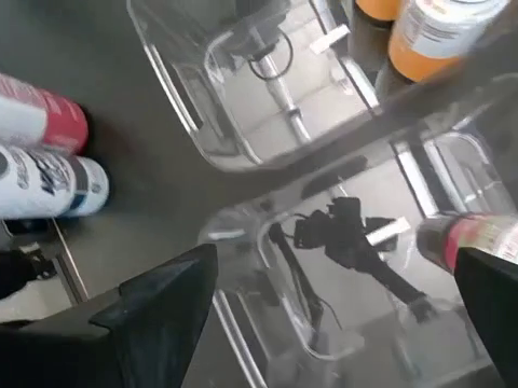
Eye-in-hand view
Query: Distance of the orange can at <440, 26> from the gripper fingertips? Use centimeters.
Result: 18.0
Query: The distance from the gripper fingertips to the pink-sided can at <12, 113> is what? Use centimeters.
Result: 29.3
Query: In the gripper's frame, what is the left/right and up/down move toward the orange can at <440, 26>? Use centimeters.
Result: right by 7.4; up by 7.9
